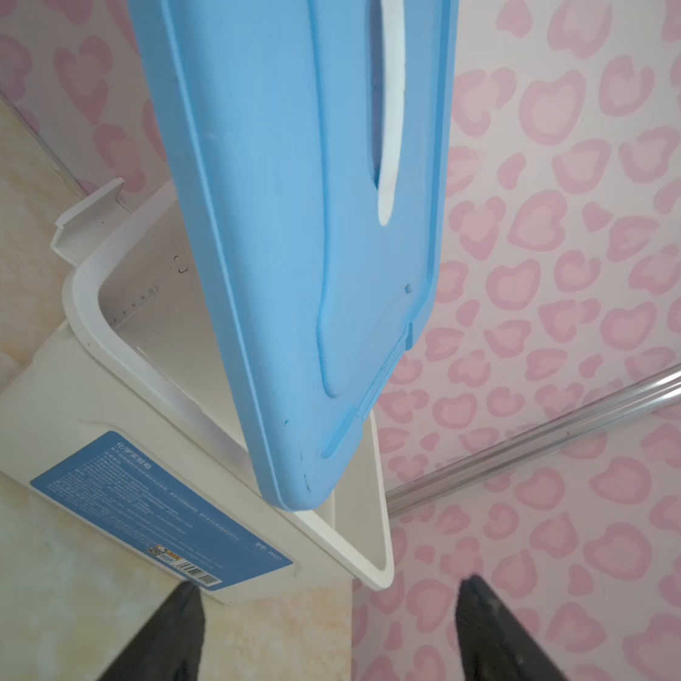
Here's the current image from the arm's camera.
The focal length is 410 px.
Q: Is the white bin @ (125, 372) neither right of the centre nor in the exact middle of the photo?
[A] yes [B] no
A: A
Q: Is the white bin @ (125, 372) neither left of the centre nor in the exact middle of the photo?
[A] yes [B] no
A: B
